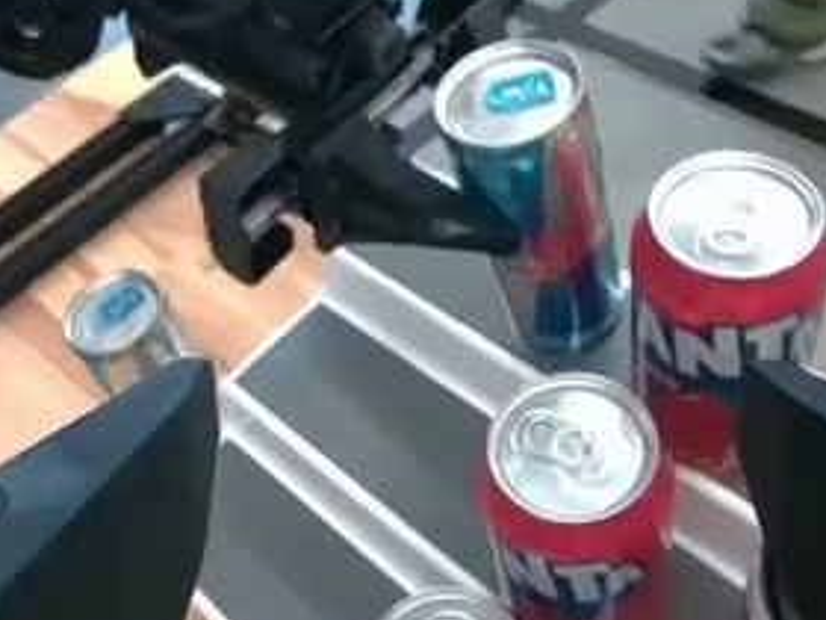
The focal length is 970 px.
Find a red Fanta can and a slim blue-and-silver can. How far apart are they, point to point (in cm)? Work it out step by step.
Red Fanta can: pixel (736, 299), depth ≈ 29.7 cm
Slim blue-and-silver can: pixel (517, 196), depth ≈ 33.2 cm
Gap in the image plane ≈ 7.2 cm
Depth gap = 33.2 - 29.7 = 3.5 cm
Distance = √(gap in the image plane² + depth gap²) = √(7.2² + 3.5²) = 8.0 cm
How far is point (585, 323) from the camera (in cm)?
39.5
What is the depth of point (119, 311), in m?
0.470
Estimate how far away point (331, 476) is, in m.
0.455
